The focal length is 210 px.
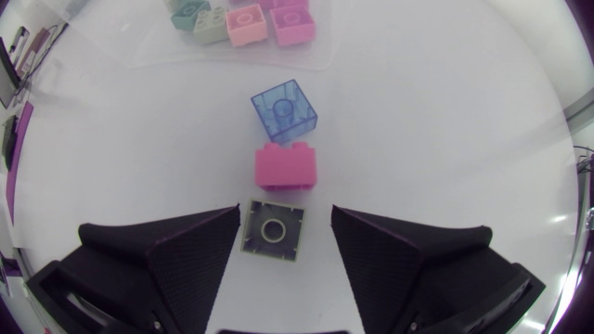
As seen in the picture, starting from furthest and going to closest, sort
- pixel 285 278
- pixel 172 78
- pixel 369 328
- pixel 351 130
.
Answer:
pixel 172 78
pixel 351 130
pixel 285 278
pixel 369 328

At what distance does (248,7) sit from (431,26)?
209 mm

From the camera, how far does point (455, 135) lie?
138 mm

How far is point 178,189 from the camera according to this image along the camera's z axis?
5.42 inches

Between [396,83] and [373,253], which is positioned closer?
[373,253]

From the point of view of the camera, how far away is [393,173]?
13.4 cm

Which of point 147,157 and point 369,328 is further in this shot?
point 147,157

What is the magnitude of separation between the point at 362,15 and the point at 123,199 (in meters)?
0.29

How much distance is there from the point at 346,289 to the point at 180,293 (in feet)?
0.34

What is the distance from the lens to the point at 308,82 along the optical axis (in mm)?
155

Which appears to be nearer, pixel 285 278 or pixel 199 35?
pixel 285 278

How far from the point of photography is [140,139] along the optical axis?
0.15 metres

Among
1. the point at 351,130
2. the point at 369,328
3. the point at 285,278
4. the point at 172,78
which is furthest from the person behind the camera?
the point at 172,78

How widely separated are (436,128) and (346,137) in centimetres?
8.1

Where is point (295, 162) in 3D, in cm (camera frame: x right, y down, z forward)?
(0.4, 0.3, 10.8)

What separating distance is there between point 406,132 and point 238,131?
124 millimetres

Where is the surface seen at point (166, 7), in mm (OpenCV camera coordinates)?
(-172, -209, 205)

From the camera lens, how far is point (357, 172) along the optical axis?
135 millimetres

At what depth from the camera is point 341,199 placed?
131mm

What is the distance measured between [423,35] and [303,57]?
14.5 cm

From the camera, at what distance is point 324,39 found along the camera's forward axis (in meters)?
0.17

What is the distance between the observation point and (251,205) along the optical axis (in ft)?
0.37

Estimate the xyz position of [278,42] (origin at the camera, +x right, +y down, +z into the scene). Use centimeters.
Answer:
(-0.8, -9.3, 15.4)
